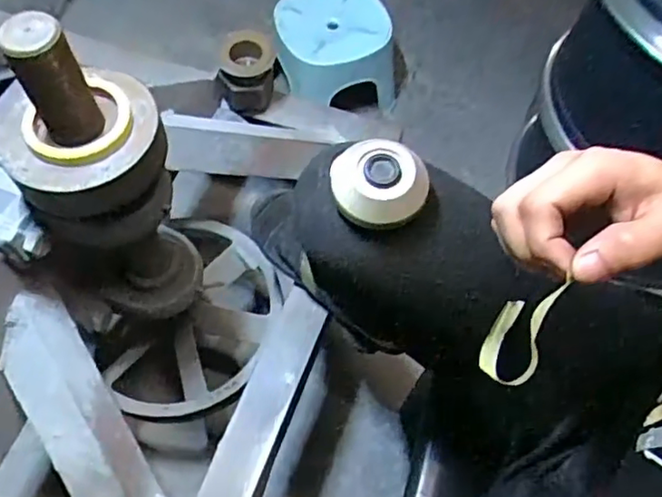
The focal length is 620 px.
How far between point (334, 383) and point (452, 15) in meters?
0.890

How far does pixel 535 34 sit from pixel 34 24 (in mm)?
1260

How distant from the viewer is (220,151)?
0.839 meters

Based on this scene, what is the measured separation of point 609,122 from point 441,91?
393 millimetres

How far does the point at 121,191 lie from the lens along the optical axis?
1.946ft

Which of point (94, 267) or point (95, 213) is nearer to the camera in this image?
point (95, 213)

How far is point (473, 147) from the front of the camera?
4.240ft

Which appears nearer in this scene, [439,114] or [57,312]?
[57,312]

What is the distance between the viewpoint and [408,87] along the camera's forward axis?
4.292ft

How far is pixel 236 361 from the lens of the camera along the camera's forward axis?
109.0 cm

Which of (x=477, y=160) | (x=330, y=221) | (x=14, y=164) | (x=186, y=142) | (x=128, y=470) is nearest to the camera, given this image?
(x=330, y=221)

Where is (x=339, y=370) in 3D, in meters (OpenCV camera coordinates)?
(0.015, 0.209, 1.071)

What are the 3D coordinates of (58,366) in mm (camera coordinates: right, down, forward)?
(-291, 127, 668)

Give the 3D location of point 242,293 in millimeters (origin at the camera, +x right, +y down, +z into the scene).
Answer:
(-157, 80, 1109)

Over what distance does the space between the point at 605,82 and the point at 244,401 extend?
76.4 centimetres

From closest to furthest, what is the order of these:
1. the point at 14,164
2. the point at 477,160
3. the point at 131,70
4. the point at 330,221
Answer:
1. the point at 330,221
2. the point at 14,164
3. the point at 131,70
4. the point at 477,160

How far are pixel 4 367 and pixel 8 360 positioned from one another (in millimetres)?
13

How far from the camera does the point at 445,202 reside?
0.426 metres

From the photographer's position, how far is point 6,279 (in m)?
0.633

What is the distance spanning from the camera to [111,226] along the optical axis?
62.1 centimetres

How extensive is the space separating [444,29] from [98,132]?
102.4cm

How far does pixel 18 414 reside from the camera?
27.13 inches

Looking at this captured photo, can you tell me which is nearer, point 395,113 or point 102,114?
point 102,114
